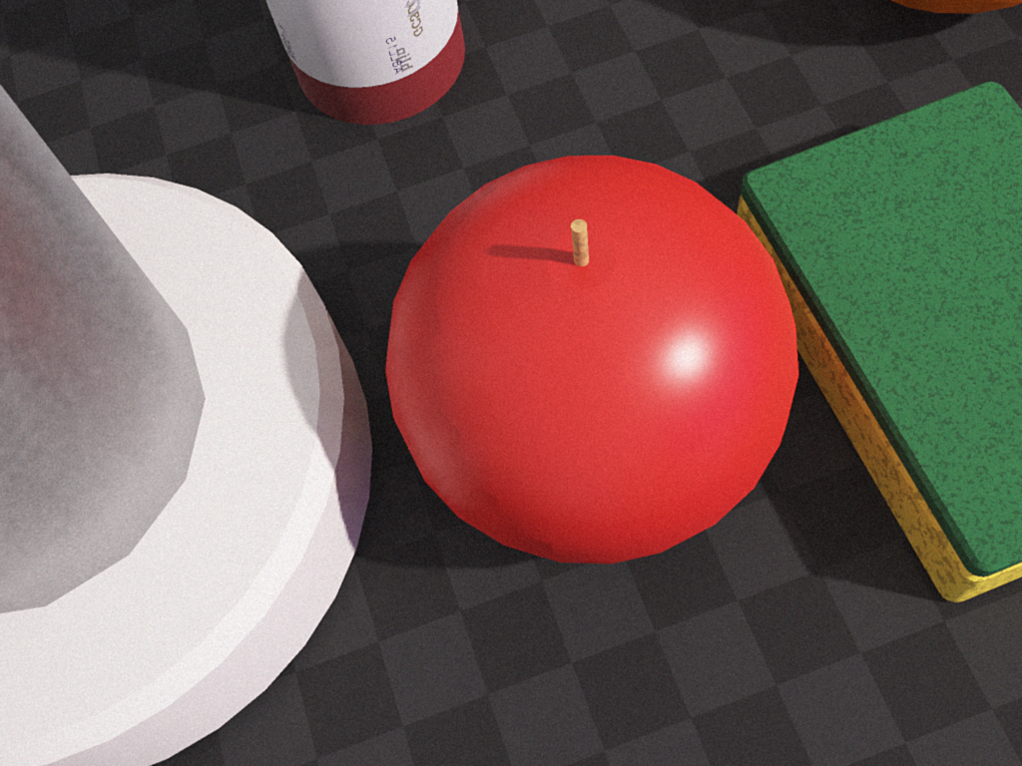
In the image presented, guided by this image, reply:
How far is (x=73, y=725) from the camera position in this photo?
0.636ft

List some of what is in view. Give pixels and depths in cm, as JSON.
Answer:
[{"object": "sponge", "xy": [916, 315], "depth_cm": 22.3}]

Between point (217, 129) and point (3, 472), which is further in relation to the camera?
point (217, 129)

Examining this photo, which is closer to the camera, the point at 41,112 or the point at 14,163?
the point at 14,163

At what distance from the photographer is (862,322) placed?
0.734 ft

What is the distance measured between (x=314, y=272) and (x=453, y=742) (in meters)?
0.121

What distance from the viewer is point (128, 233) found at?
241 mm

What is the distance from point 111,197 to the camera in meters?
0.246

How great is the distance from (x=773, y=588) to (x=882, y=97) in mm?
135

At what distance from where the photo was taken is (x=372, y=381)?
0.258 meters

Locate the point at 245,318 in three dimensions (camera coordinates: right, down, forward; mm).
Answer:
(-56, -14, 228)

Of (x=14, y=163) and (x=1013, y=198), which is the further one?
(x=1013, y=198)

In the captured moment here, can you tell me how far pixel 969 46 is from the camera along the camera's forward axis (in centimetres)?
28.4

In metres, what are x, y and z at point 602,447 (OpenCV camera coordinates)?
(0.015, 0.011, 0.177)

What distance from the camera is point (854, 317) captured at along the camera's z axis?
224 millimetres

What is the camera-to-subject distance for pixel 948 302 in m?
0.224

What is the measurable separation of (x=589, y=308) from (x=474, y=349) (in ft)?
0.067

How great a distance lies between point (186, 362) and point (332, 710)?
78mm
